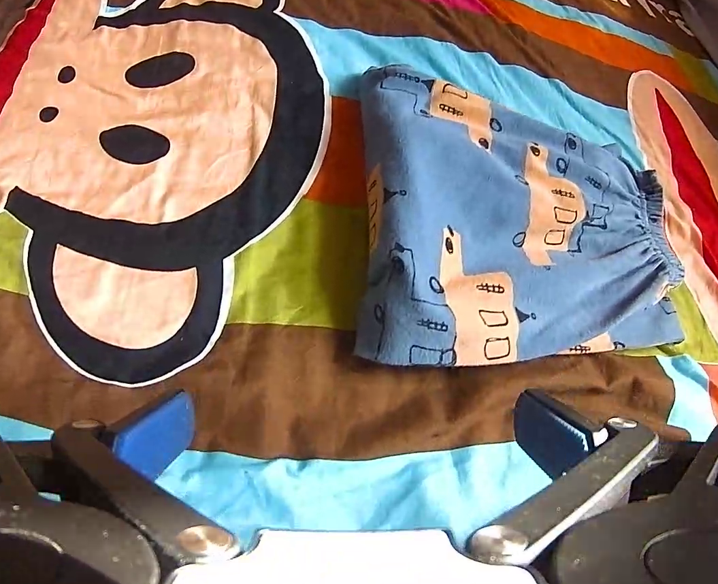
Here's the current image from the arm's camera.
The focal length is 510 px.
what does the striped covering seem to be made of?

it looks like a soft woven fabric, maybe cotton.

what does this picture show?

it shows a gripper held open over a folded piece of blue patterned clothing on a bright striped cover with a cartoon print.

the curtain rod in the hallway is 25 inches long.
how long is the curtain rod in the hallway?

25 inches

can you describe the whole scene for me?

a folded blue garment with a gathered elastic edge and peach and black drawings lies on a colorful striped bedspread. to its left is a big cartoon face printed on the fabric. the two jaws of a gripper with blue pads poke in at the bottom.

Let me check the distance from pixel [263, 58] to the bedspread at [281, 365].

It comes to 22 cm.

